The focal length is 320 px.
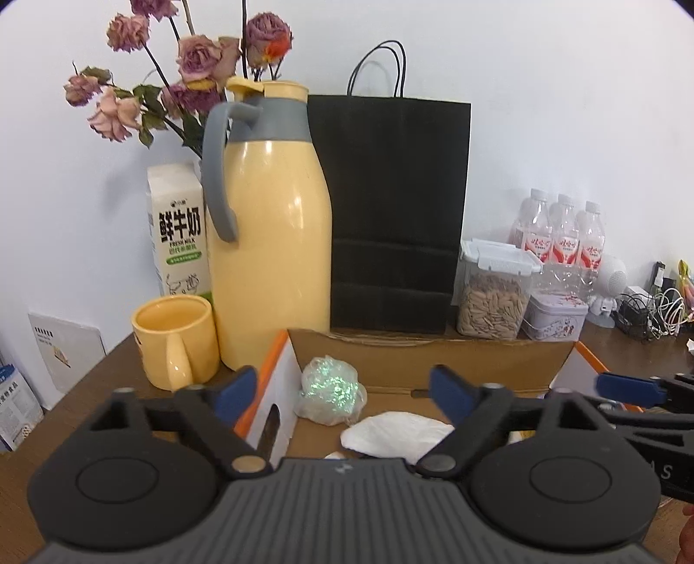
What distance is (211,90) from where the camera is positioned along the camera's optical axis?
29.6cm

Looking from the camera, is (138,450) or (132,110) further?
(132,110)

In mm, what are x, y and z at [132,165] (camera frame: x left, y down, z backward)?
(433, -256, -521)

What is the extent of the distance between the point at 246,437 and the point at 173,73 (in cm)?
62.2

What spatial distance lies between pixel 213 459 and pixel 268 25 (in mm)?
408

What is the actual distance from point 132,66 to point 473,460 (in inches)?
30.85

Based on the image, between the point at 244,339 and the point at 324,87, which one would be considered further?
the point at 324,87

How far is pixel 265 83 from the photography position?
0.257 meters

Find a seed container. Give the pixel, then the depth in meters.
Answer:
(495,295), 0.419 meters

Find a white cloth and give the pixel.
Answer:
(399, 434)

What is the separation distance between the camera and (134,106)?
28.9cm

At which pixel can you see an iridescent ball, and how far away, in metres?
(331,390), 0.265 metres

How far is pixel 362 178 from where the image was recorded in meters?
0.410

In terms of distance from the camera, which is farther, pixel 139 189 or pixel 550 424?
pixel 139 189

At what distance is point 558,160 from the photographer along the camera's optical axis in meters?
0.456

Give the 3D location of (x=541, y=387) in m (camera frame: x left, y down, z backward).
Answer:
(-0.234, 0.116, -0.323)

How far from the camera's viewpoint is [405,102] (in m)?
0.364

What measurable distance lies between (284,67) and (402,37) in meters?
0.204

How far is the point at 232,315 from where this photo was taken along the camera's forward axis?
322mm

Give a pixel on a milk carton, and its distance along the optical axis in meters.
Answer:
(178, 229), 0.381 meters

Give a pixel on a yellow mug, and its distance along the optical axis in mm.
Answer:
[173, 339], 276 mm

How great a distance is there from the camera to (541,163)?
0.464 metres

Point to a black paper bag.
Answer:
(394,208)
